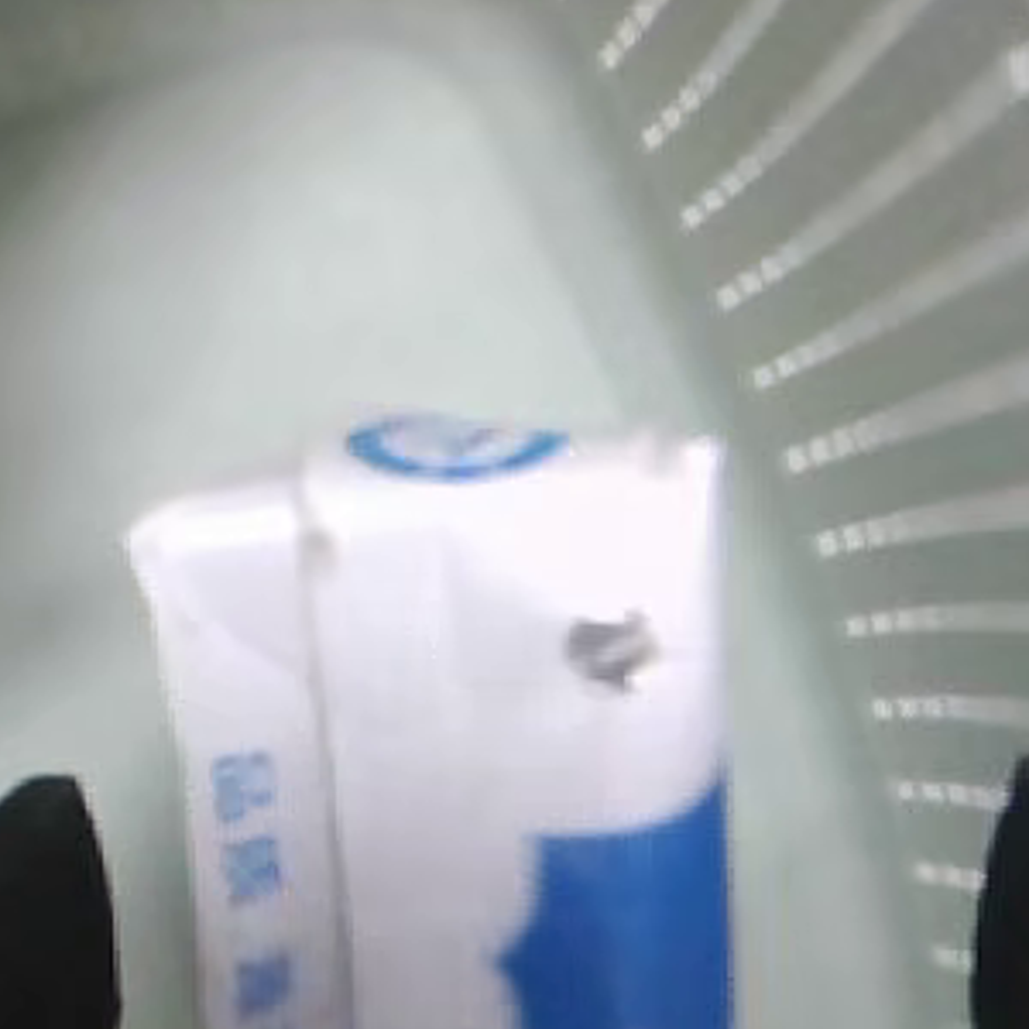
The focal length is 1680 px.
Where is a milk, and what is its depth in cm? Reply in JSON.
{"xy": [451, 831], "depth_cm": 11.4}
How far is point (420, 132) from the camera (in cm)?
24.8
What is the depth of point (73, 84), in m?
0.239
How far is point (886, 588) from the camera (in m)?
0.229
